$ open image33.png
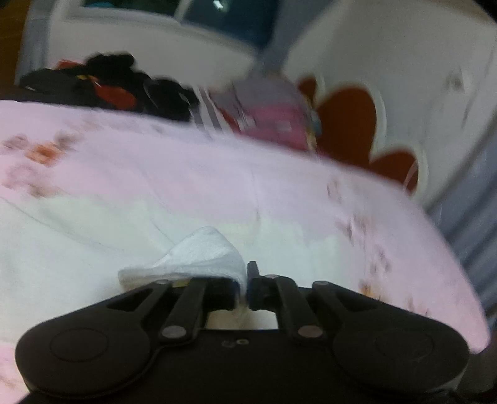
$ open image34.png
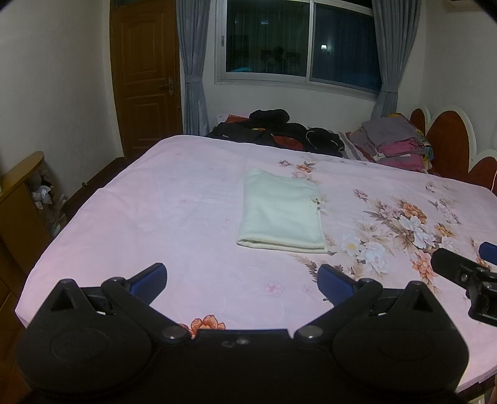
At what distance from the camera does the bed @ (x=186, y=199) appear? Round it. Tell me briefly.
Maybe 56cm.

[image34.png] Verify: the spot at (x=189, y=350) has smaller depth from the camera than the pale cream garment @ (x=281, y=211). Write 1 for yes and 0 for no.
1

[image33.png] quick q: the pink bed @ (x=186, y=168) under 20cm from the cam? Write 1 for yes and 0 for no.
0

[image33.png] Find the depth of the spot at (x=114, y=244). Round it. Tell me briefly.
It's roughly 18cm from the lens.

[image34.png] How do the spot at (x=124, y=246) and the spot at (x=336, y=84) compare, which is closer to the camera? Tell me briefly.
The spot at (x=124, y=246) is the nearer one.

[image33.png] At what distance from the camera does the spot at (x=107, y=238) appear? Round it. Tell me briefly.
18cm from the camera.

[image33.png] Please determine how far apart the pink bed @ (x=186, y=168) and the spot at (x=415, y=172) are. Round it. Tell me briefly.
They're about 116cm apart.

